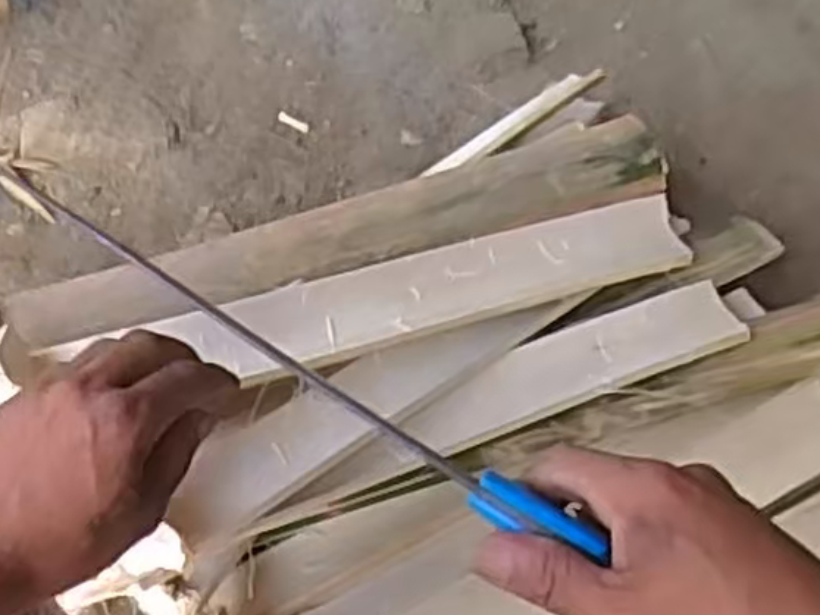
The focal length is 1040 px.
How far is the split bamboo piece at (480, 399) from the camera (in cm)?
64.2
